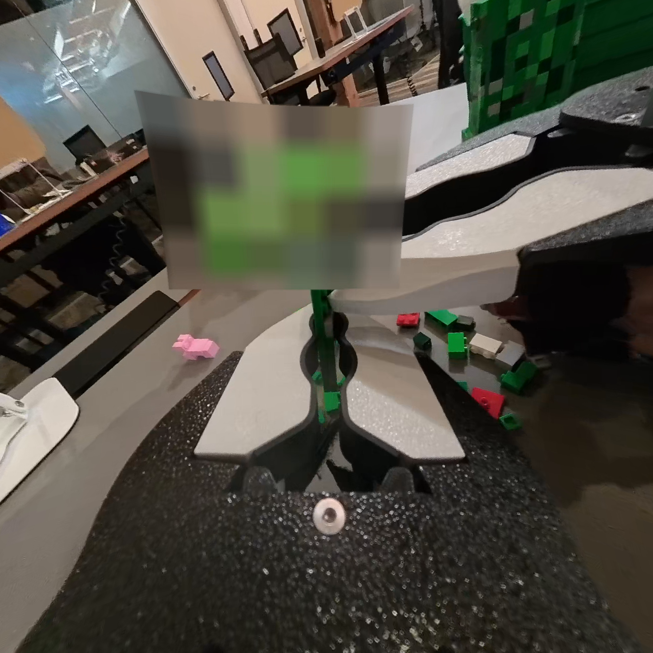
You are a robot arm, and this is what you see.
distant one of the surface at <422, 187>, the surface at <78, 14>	surface at <78, 14>
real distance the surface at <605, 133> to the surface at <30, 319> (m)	2.035
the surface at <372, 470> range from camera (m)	0.072
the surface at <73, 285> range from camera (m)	1.580
